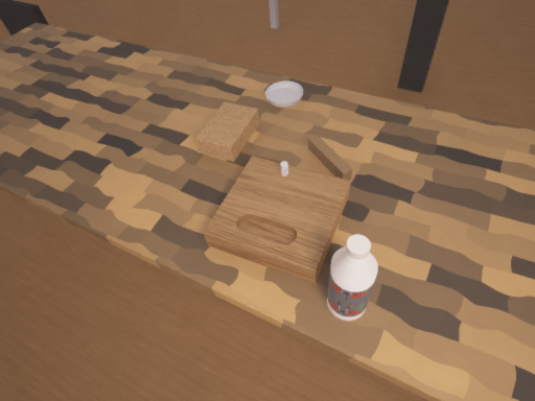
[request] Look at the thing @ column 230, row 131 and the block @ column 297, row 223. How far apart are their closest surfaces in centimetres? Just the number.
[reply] 5.7
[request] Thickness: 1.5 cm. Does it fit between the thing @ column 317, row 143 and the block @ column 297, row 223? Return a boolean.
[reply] true
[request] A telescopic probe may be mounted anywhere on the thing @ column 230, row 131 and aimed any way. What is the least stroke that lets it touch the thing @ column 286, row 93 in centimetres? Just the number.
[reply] 7.1
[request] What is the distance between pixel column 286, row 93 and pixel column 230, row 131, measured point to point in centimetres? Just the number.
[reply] 24.0
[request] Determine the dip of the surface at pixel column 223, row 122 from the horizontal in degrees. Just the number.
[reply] 0
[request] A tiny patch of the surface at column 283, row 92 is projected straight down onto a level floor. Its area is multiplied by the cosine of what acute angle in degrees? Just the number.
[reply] 2
